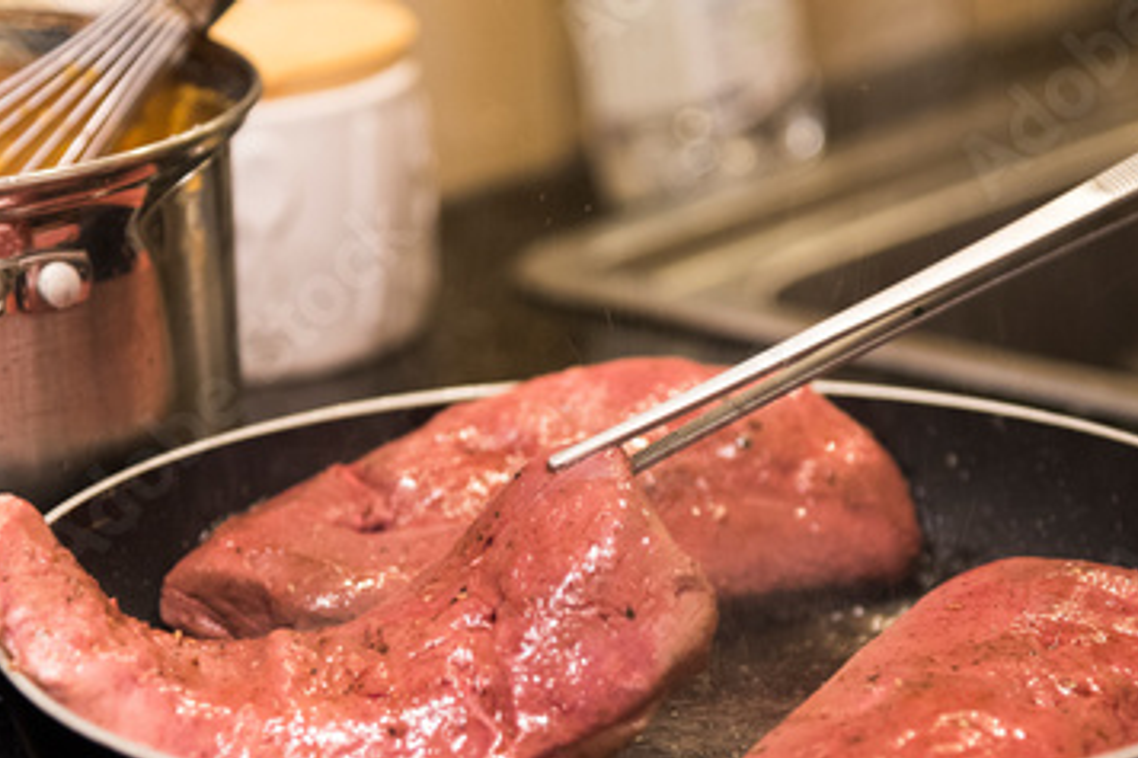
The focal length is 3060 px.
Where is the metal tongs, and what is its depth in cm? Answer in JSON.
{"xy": [966, 273], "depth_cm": 69.0}
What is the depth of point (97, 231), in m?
0.74
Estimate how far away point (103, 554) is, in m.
0.75
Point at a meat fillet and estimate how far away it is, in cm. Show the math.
Pixel: (397, 666)
Endpoints: (14, 666), (711, 634)
Span in pixels = sqrt((711 - 14)**2 + (666 - 634)**2) = 698 px
Real span ~ 15.0 cm
Distance from the camera = focal length * real span / span in pixels = 3060 * 15.0 / 698 = 65.8 cm
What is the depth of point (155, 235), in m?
0.77
